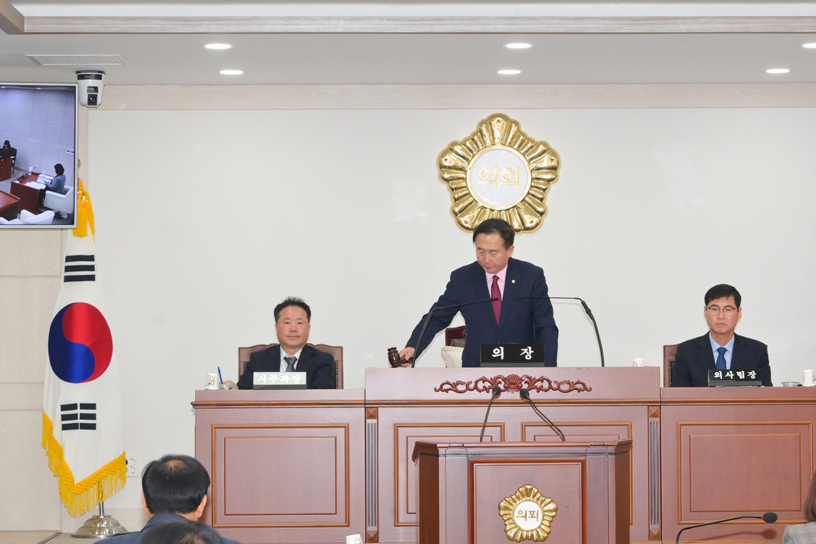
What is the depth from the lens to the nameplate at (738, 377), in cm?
1081.9
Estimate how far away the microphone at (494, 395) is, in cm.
920.0
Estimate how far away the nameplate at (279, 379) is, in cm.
1077.0
